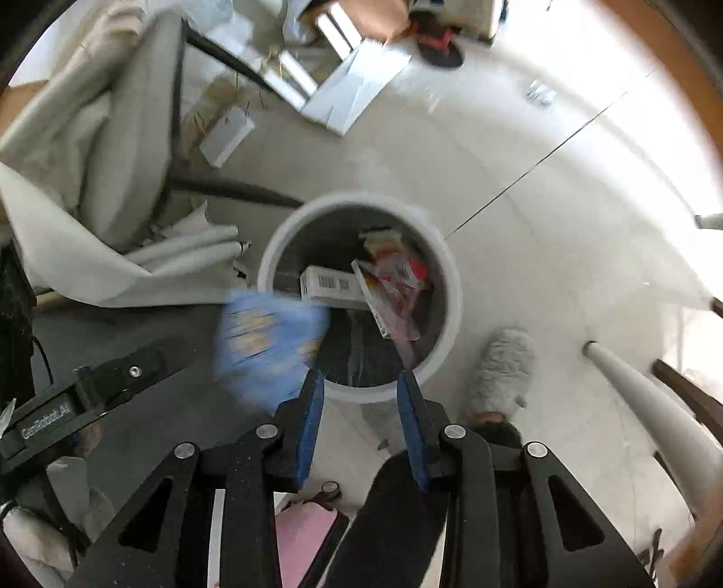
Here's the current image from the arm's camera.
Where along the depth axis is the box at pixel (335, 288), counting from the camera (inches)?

That's 15.5in.

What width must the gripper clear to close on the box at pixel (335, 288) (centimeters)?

5.4cm or so.

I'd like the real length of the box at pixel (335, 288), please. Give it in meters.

I'd say 0.095m.

